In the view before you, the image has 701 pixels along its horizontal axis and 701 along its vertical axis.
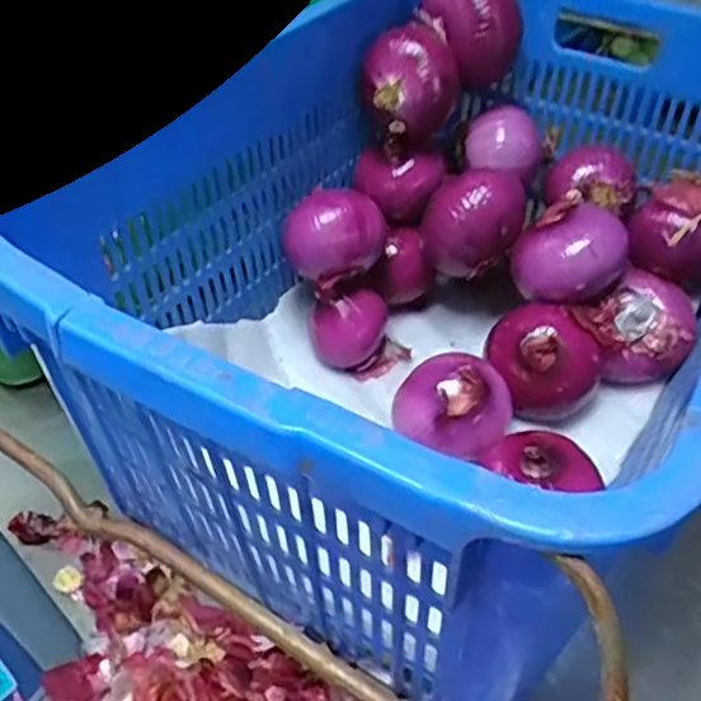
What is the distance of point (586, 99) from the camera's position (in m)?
0.714

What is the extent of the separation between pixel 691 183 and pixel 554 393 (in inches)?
9.28

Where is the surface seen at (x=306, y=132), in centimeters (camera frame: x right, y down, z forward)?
(-4.0, -19.8, 67.4)

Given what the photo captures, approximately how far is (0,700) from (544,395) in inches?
17.50

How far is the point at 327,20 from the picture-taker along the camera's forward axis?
0.622 m

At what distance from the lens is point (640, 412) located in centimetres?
62.2

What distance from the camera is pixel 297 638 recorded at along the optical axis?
0.286 m

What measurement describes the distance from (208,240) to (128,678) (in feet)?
1.088

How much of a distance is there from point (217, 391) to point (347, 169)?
47.6 centimetres

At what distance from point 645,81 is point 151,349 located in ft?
1.815

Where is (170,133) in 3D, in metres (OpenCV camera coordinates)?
(-0.128, -0.155, 0.529)

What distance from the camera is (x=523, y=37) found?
2.368ft

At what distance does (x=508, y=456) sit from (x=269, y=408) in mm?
307

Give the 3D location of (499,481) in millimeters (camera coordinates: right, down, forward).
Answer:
(54, 47, 266)

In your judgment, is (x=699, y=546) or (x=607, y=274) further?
(x=607, y=274)

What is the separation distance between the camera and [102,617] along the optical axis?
0.510 m

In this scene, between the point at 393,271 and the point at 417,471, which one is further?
the point at 393,271

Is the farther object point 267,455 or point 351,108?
point 351,108

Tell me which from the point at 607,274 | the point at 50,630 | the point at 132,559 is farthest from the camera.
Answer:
the point at 607,274

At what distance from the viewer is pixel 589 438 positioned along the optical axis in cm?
61.3

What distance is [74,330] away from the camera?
33.2 cm

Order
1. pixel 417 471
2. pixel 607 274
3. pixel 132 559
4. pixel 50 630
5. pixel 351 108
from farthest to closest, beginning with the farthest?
pixel 351 108 > pixel 607 274 > pixel 132 559 > pixel 50 630 > pixel 417 471

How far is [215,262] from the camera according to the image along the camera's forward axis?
62.5cm
